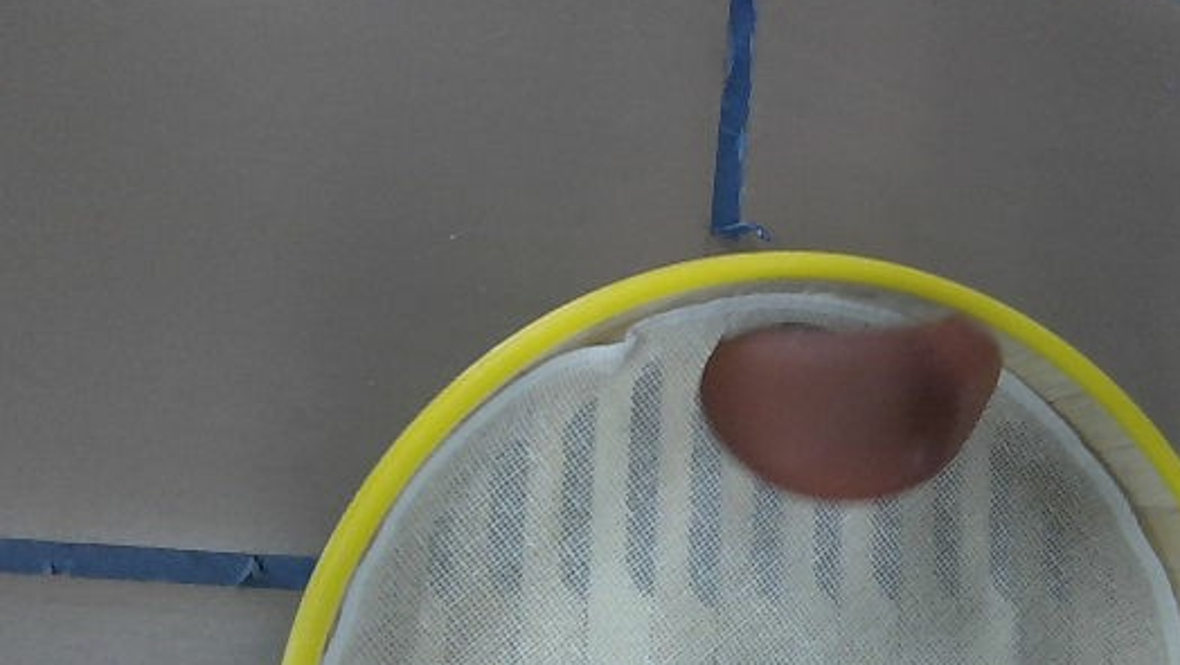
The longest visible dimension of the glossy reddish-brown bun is 74 millimetres.
